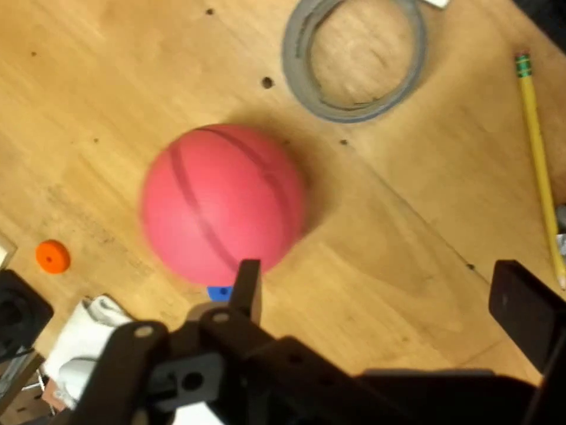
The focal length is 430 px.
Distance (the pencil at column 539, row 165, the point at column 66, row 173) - 42.6 cm.
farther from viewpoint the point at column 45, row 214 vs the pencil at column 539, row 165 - The point at column 45, row 214.
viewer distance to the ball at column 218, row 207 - 27.6 cm.
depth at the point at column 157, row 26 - 36.1 cm.
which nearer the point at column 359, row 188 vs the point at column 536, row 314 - The point at column 536, row 314.
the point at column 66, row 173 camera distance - 44.6 cm.
